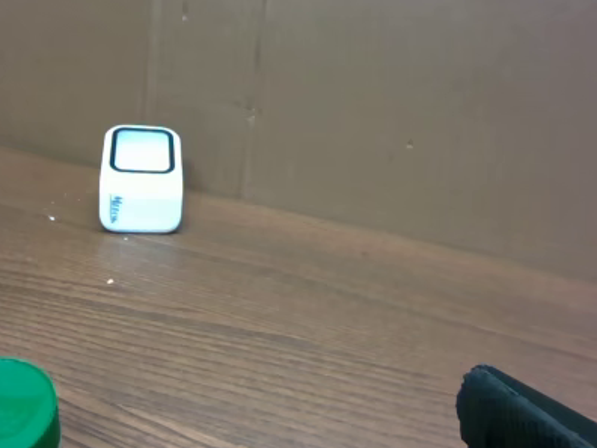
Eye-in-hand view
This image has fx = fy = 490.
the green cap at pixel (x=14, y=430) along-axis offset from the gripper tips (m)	0.075
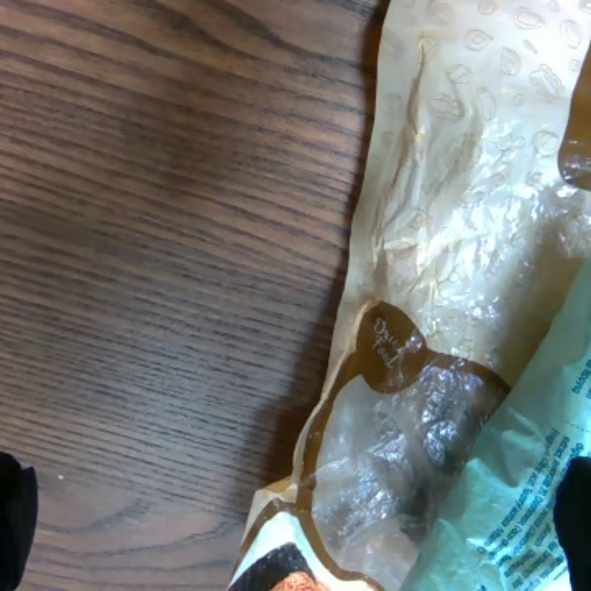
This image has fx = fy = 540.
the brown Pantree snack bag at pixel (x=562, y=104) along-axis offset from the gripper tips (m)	0.048
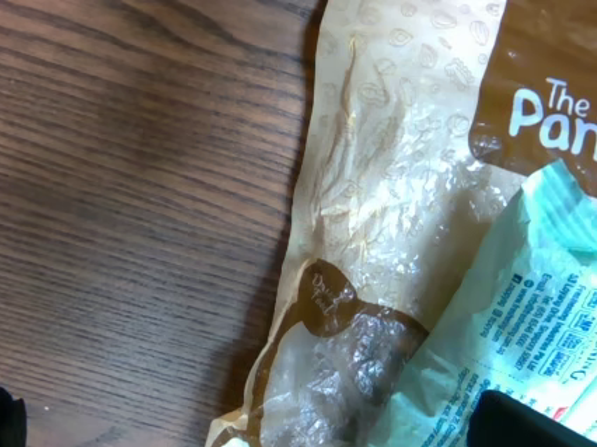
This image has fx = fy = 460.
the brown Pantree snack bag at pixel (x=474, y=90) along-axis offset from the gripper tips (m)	0.049
